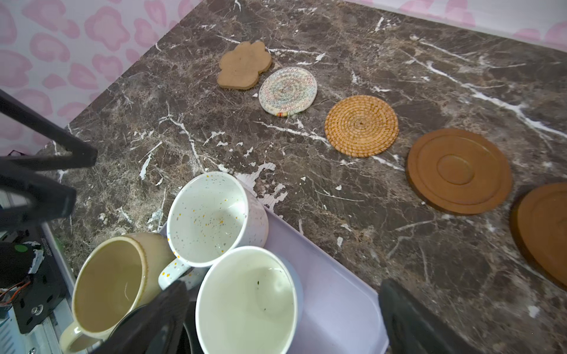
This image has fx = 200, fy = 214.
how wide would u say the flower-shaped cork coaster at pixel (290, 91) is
106 mm
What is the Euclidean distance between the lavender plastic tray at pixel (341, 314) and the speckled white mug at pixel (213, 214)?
191 mm
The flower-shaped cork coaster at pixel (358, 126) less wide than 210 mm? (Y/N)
Y
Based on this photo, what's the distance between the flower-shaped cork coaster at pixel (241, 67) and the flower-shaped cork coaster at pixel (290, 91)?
129 mm
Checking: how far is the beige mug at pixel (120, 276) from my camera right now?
246 mm
